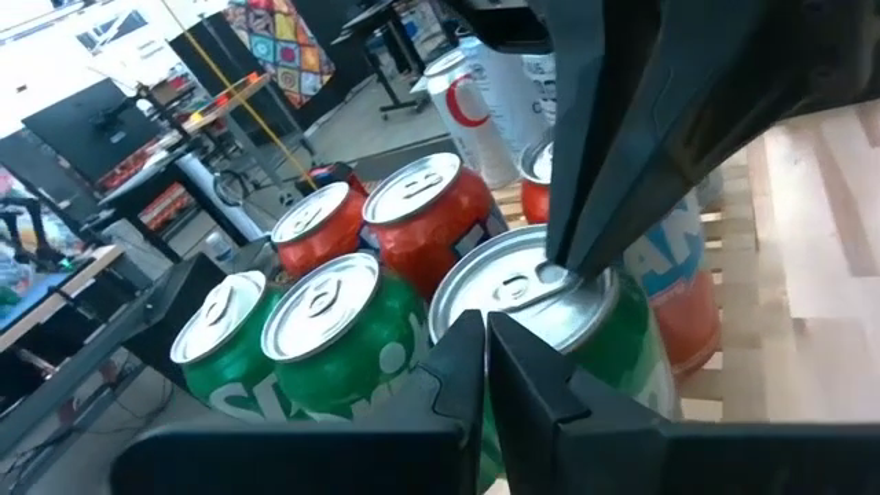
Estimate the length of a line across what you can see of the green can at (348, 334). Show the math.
True size ≈ 6.0 cm
Endpoints: (287, 396), (403, 280)
Size in the image = √((403 − 287)² + (396 − 280)²) = 164 px
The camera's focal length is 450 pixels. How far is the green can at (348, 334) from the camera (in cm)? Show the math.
Distance = focal length × true size / size in the image = 450 × 6.0 / 164 = 16.5 cm
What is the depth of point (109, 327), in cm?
213.7
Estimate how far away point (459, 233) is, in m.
0.20
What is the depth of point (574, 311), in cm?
11.0
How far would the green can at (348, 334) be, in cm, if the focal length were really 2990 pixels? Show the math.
Distance = focal length × true size / size in the image = 2990 × 6.0 / 164 = 109.4 cm
